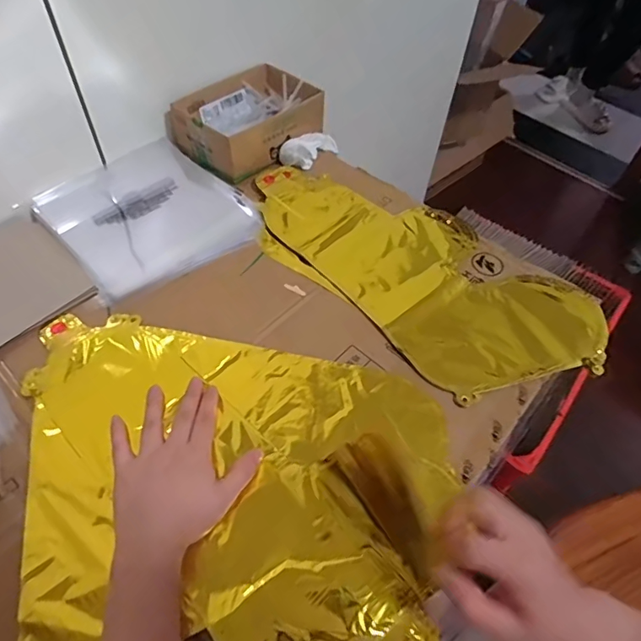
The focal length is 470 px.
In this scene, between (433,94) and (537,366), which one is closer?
(537,366)

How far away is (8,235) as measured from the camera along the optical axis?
0.584 m

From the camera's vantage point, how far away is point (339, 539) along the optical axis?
1.260ft

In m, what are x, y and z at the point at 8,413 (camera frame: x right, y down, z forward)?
(-0.283, 0.084, 0.427)

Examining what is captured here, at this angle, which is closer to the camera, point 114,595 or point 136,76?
point 114,595

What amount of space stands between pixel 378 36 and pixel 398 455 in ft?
3.919

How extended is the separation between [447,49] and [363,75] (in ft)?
0.843

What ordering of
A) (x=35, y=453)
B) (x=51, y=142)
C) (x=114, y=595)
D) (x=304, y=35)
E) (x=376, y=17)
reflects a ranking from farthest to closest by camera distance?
(x=304, y=35)
(x=376, y=17)
(x=51, y=142)
(x=35, y=453)
(x=114, y=595)

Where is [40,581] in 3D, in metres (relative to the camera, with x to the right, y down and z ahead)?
(-0.208, 0.193, 0.352)

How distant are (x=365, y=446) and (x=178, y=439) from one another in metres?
0.165

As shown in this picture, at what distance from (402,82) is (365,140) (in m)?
0.220

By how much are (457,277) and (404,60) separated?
3.141 feet

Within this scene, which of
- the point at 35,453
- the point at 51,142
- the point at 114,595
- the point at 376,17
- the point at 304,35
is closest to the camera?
the point at 114,595

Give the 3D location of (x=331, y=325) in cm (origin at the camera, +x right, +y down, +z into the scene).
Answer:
(1.2, 0.5, 51.1)

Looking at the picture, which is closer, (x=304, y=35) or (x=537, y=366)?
(x=537, y=366)

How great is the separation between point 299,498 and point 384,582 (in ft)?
0.294

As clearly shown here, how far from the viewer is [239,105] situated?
71.2cm

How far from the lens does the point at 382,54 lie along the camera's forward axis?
50.20 inches

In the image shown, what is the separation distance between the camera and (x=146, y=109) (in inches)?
25.51

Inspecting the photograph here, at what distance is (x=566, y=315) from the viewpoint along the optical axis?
1.742ft

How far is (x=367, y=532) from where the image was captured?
38.5cm

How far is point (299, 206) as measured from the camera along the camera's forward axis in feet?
2.010

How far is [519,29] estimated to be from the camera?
1468 millimetres
